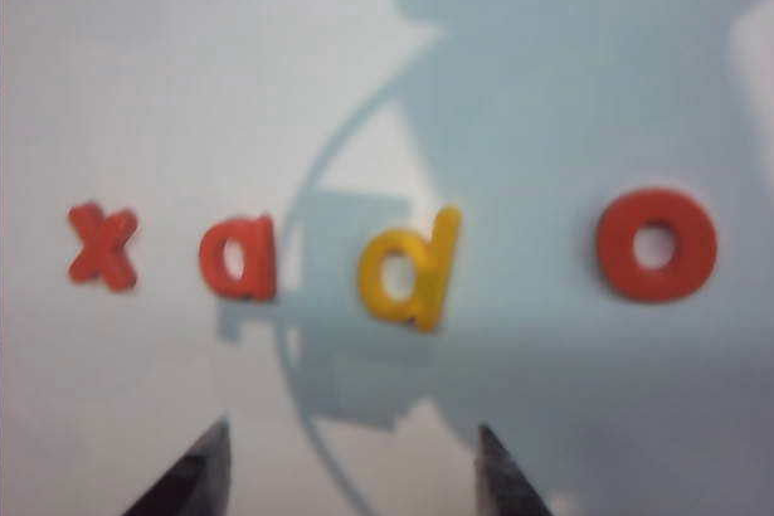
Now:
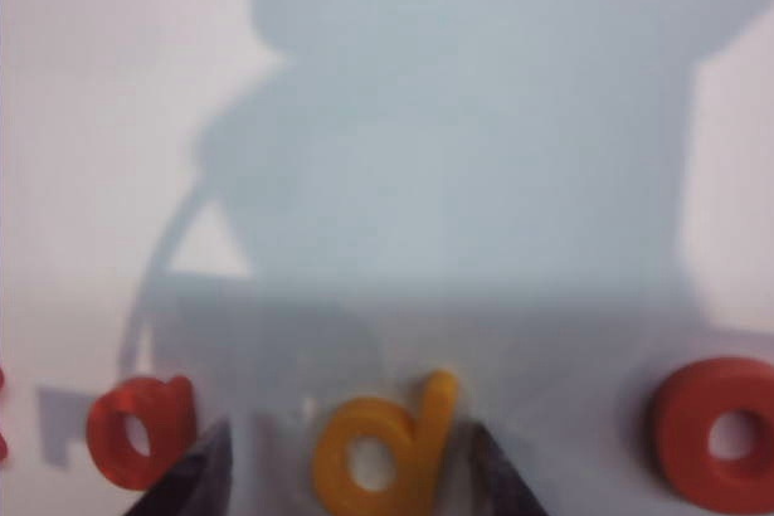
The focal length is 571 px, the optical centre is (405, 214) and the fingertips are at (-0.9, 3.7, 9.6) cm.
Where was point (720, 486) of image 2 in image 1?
[642, 277]
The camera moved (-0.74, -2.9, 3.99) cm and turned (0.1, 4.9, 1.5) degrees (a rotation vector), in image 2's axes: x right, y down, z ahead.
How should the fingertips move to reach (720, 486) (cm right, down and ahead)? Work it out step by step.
In image 1: (642, 277)
Lens distortion: small
With the camera's turn undone = (642, 277) rotated by (-0.1, -4.9, -1.5) degrees = (588, 271)
Disparity in y = 271 − 486 = -215 px
Pixels from centre = 271 − 214 = 57 px
Depth = (focal length × move down − pixels from centre × move ahead) ÷ disparity = (571 × (-2.9) − 57 × 3.99) ÷ (-215) = (-1655.9 − 227.43) ÷ (-215) = -1883.33 ÷ (-215) = 8.8 cm
Right of the camera = (x − centre x) × depth ÷ focal length = (720 − 405) × 8.8 ÷ 571 = 4.9 cm
Down from the camera = (y − centre y) × depth ÷ focal length = (486 − 214) × 8.8 ÷ 571 = 4.2 cm
From the fingertips = (right, down, depth) − fingertips = (4.9, 4.2, 8.8) − (-0.9, 3.7, 9.6) = (5.8, 0.5, -0.8) cm
Between the fingers? no
